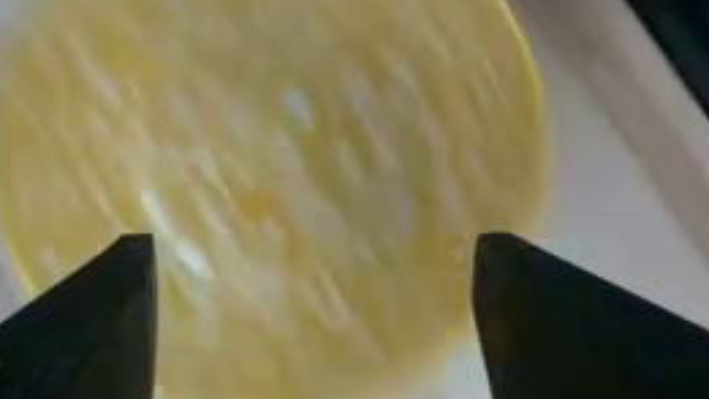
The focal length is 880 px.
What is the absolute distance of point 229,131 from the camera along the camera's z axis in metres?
0.17

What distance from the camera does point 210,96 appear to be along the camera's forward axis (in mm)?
174

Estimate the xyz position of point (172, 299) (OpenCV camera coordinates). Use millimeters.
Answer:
(-37, 20, 177)

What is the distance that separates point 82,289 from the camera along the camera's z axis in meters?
0.09

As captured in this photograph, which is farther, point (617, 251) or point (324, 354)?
point (617, 251)

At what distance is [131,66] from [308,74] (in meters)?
0.04

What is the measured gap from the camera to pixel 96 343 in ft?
0.24

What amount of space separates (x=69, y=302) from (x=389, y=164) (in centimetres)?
10.3

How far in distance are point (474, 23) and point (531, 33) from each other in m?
0.07

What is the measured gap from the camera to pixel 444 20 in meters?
0.18

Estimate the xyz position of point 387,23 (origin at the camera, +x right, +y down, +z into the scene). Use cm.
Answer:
(0.6, -3.6, 17.7)

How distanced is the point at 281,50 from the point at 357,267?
4.6 centimetres

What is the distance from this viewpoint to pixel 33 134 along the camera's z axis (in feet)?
0.58

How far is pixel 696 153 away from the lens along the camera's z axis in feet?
0.81

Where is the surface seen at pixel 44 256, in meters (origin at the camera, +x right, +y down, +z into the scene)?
(-0.065, 0.012, 0.180)

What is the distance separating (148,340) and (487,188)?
10.1 cm

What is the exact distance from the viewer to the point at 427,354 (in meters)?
0.18

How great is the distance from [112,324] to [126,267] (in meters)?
0.01

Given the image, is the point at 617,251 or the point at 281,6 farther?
the point at 617,251

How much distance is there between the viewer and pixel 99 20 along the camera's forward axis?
0.17 metres
